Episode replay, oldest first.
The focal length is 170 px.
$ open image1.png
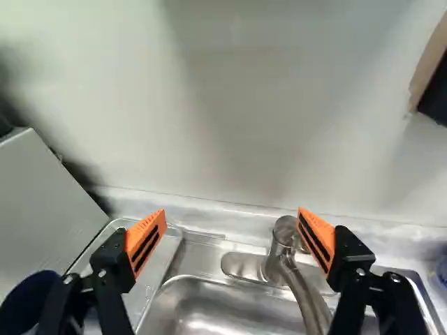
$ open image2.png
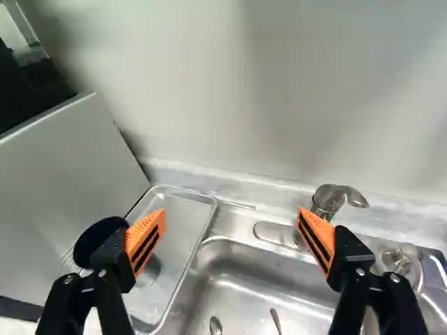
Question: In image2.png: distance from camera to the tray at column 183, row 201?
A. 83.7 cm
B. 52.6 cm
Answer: B

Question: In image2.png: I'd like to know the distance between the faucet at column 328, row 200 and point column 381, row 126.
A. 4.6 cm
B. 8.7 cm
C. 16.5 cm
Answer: C

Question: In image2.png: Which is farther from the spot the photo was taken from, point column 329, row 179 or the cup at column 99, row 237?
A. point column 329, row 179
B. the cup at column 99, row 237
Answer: A

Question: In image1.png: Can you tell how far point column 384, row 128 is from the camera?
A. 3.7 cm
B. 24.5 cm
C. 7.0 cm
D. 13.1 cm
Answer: B

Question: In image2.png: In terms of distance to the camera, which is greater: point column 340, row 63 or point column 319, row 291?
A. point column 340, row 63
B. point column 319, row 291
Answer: B

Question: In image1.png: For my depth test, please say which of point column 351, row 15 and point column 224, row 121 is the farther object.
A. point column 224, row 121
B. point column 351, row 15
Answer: A

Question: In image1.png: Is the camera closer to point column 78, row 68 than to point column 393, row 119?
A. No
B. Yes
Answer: A

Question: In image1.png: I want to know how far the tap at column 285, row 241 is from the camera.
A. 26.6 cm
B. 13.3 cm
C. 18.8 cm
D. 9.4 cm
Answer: A

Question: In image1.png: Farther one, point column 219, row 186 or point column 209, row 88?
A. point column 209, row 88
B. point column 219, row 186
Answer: B

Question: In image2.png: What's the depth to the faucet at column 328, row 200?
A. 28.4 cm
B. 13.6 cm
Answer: A

